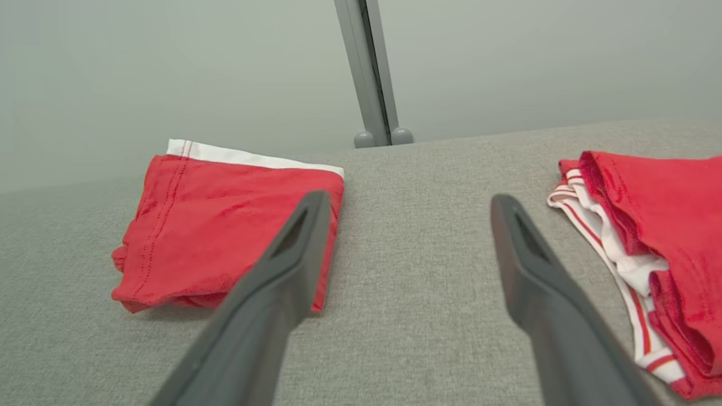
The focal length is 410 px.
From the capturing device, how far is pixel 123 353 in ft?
0.934

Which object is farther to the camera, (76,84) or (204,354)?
(76,84)

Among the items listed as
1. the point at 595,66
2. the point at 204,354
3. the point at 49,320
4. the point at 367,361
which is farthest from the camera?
the point at 595,66

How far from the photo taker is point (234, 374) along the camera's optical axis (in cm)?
6.6

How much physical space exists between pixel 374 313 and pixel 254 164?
0.177 metres

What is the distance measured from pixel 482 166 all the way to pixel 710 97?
53.6 centimetres

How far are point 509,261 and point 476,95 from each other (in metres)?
0.647

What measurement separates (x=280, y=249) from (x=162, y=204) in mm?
272

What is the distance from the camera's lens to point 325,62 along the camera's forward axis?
27.25 inches

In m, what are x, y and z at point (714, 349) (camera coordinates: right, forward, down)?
(0.163, 0.170, 0.069)

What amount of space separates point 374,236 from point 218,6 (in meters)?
0.544

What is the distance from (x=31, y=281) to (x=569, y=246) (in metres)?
0.436

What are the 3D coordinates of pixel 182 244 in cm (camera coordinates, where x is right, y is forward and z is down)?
(-12.1, 29.8, 2.7)

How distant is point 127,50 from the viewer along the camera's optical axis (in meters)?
0.744

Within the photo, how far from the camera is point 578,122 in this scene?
26.38 inches

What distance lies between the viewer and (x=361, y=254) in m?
0.308

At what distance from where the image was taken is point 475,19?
0.607 m

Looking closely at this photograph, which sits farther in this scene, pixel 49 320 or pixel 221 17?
pixel 221 17

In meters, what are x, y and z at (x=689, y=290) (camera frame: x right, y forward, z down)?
(0.170, 0.192, 0.046)

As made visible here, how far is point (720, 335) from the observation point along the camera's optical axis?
17.4cm

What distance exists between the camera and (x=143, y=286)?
0.944ft

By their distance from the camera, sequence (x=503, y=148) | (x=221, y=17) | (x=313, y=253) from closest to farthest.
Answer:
1. (x=313, y=253)
2. (x=503, y=148)
3. (x=221, y=17)

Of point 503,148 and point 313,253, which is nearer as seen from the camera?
point 313,253
